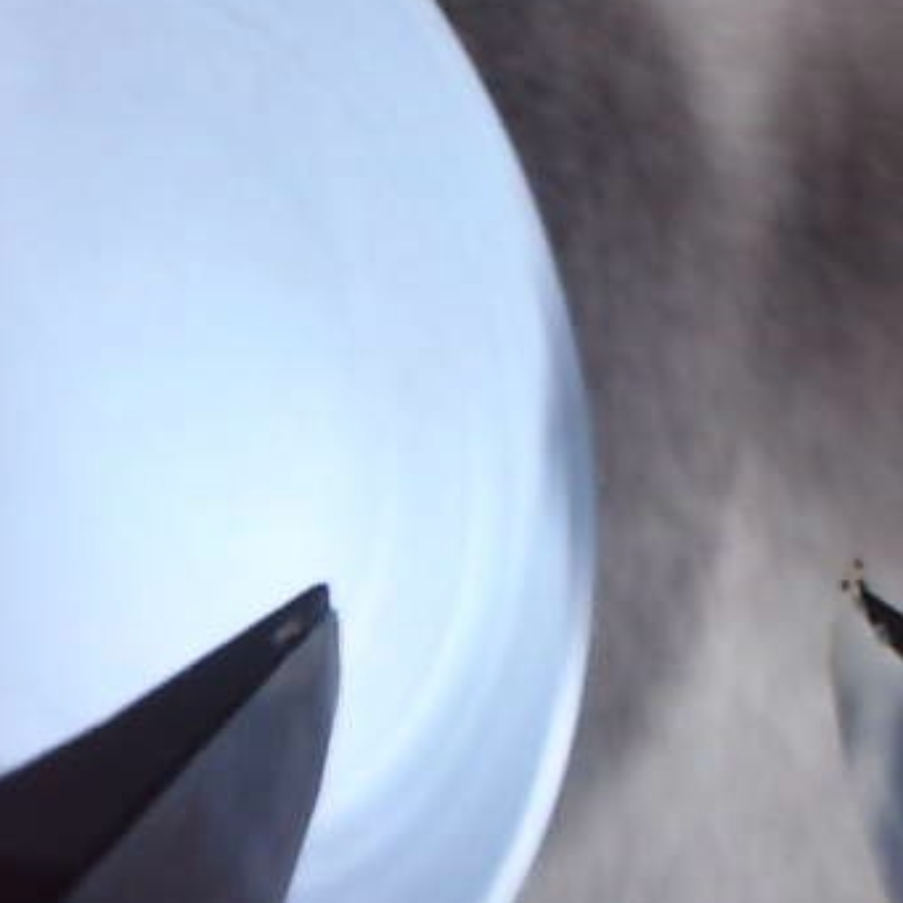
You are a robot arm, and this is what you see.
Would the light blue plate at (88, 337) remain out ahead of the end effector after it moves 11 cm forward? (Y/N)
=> N.
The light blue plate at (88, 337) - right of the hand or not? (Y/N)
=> N.
